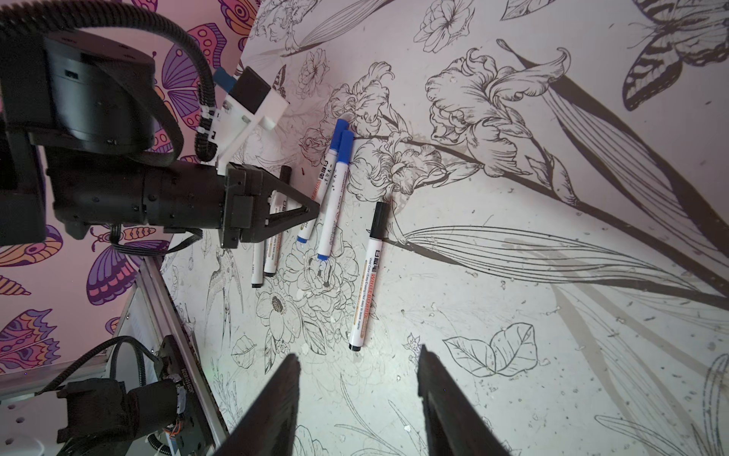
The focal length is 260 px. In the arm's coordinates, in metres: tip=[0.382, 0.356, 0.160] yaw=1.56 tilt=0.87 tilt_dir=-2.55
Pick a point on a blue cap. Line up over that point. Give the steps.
Blue cap: at (343, 124)
Where the gripper would land: (451, 319)
Gap right in the picture ≈ -0.100 m
Gap up in the picture ≈ 0.192 m
Picture right, in the arm's axes = (cos(yaw), sin(yaw)) = (cos(1.56), sin(1.56)) = (0.011, 1.000)
Picture up, in the arm's axes = (-sin(yaw), cos(yaw)) = (-1.000, 0.011)
Move = gap right × picture right + gap up × picture up = -0.100 × (0.011, 1.000) + 0.192 × (-1.000, 0.011) = (-0.193, -0.098) m
Target = tip + move = (0.382, 0.356) + (-0.193, -0.098) = (0.189, 0.258) m
Length of the move = √((-0.193)² + (-0.098)²) = 0.216 m
Lined up to begin with (within 0.02 m)? 0.216 ≥ 0.02, so no
